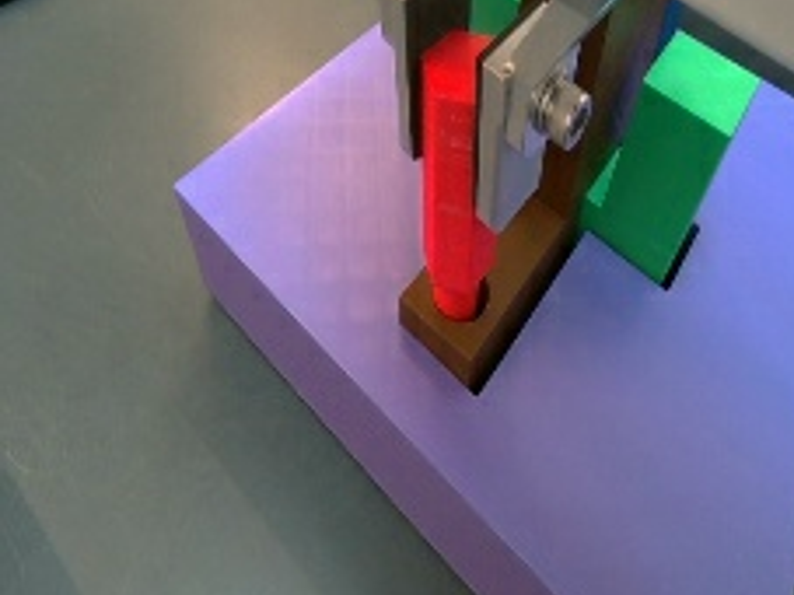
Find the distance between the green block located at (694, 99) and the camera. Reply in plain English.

About 0.172 m from the camera.

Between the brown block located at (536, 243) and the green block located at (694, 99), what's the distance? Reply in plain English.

Estimated: 0.062 m.

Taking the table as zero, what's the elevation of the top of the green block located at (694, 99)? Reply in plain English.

Its top is 0.109 m up.

